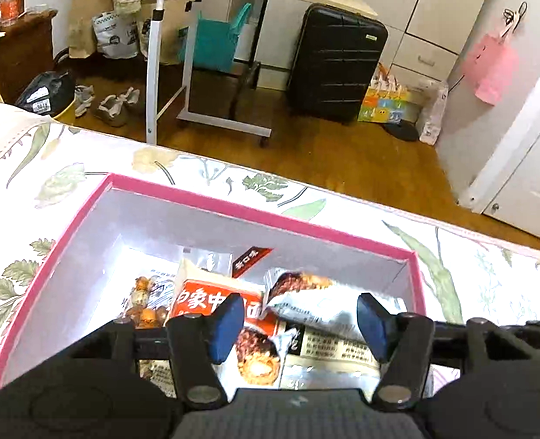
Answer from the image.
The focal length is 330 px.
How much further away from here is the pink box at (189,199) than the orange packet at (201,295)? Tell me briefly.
Looks like 6.2 cm.
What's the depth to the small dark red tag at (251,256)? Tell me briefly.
It's roughly 27.4 cm from the lens.
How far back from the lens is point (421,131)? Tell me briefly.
That's 161.0 cm.
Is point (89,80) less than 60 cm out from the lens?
No.
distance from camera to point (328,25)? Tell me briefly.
The camera is 116.3 cm from point (328,25).
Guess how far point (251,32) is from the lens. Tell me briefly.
Estimated at 128.9 cm.
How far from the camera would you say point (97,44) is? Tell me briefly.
Approximately 122.6 cm.
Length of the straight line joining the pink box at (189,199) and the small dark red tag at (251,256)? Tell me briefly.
Around 7.2 cm, point to point.
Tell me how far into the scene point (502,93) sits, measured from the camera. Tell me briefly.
It's about 103.3 cm away.
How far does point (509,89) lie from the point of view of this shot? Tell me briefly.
Roughly 98.5 cm from the viewpoint.
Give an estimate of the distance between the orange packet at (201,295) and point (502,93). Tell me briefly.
It's about 142.9 cm.
